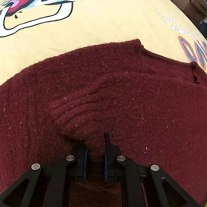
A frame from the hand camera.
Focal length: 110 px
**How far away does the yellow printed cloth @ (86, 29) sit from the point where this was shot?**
I'd say 175 mm.

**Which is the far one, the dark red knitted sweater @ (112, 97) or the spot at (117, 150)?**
My answer is the dark red knitted sweater @ (112, 97).

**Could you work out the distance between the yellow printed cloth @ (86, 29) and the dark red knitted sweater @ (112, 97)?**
Best guess: 143 mm.

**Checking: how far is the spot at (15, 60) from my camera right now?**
It's about 139 mm away.

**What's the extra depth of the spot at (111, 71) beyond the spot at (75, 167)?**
Just about 68 mm.

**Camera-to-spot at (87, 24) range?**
The camera is 180 mm from the spot at (87, 24).

